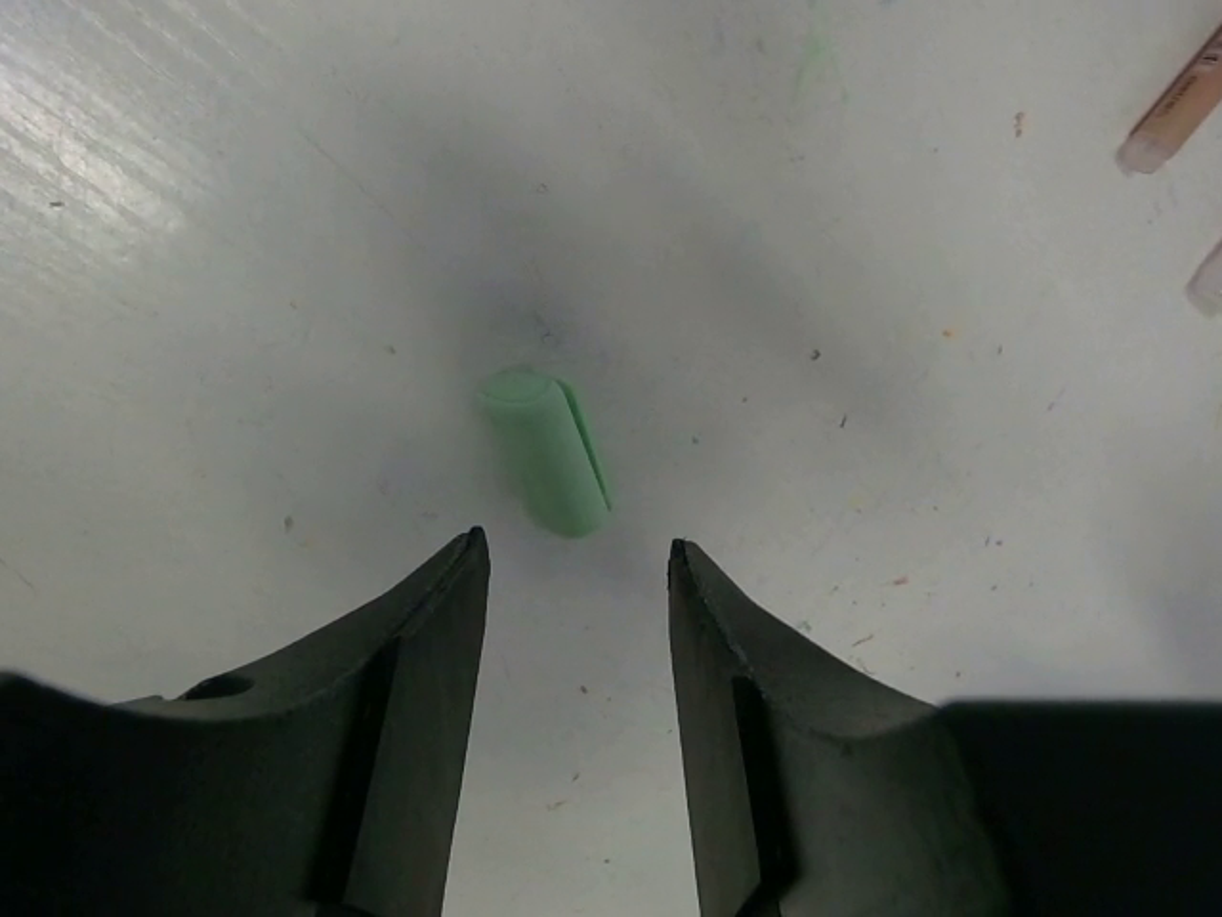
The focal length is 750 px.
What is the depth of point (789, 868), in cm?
6.2
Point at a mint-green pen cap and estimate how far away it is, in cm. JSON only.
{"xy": [545, 449], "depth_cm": 17.1}
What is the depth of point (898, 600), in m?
0.268
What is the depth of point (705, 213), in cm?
17.4
